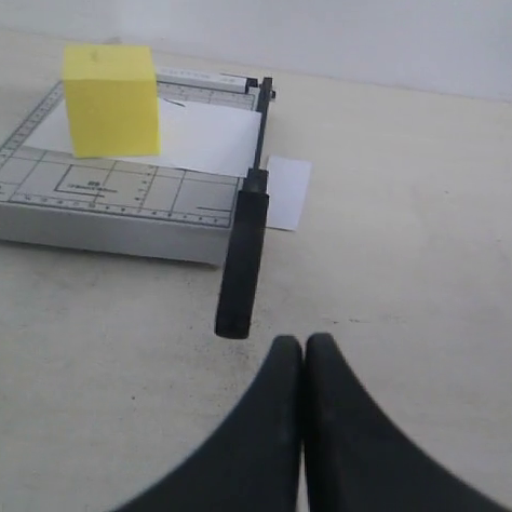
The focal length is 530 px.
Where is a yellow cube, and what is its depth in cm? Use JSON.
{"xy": [109, 80], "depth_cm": 35.9}
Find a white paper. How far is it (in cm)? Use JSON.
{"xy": [207, 138], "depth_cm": 43.2}
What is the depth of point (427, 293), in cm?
38.2
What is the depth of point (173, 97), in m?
0.478
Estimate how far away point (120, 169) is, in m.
0.385
